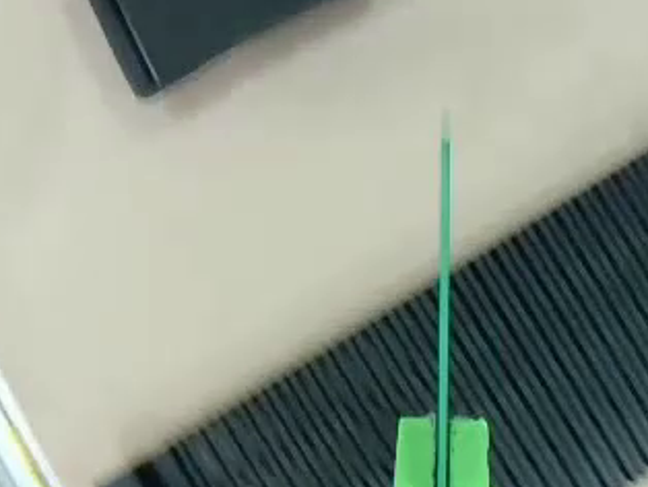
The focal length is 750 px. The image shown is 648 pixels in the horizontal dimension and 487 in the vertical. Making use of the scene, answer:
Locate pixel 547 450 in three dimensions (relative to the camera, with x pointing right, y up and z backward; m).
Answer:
(0.137, -0.130, -0.431)

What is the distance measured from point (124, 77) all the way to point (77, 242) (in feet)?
0.391

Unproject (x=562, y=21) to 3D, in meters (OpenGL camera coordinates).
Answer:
(0.163, 0.157, -0.482)

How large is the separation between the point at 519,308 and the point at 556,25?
0.662 ft

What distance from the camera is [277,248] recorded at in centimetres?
48.1

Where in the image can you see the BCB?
(446, 277)

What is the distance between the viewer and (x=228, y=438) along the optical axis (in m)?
0.449

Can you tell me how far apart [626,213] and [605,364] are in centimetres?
9.8

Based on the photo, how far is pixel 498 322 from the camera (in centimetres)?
44.3

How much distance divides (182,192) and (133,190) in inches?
1.41

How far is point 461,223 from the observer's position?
0.473 meters

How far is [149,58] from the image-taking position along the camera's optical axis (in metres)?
0.502

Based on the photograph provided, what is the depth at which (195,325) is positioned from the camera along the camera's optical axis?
480mm

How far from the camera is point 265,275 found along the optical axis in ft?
1.574

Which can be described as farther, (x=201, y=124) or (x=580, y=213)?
(x=201, y=124)

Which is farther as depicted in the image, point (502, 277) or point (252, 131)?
point (252, 131)

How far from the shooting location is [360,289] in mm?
474
